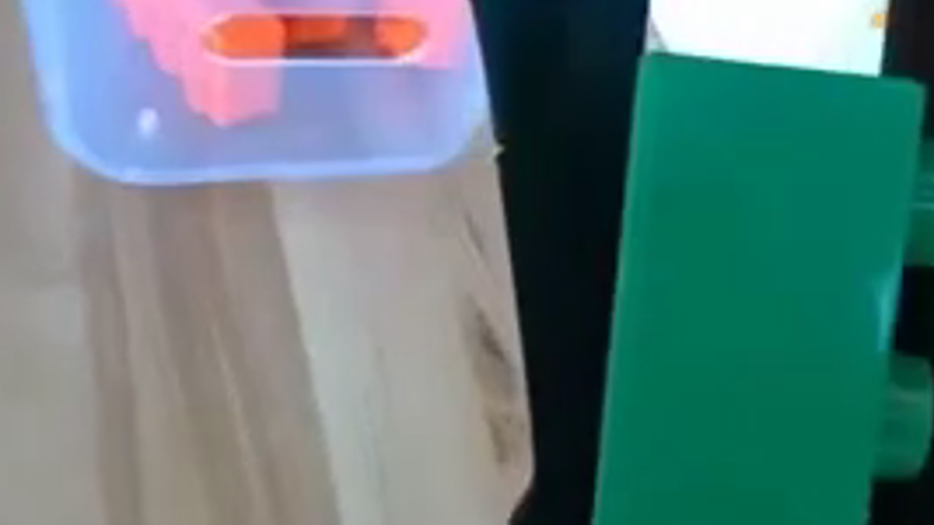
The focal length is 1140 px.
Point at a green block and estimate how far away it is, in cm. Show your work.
Position in the image: (767, 411)
Opposite edges: (600, 488), (865, 515)
Span in the image = √((865 − 600)² + (515 − 488)²) = 266 px
True span ≈ 1.9 cm
Depth = focal length × true span / span in the image = 1140 × 1.9 / 266 = 8.1 cm
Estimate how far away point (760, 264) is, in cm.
8.1
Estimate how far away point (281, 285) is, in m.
0.314
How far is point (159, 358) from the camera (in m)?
0.289
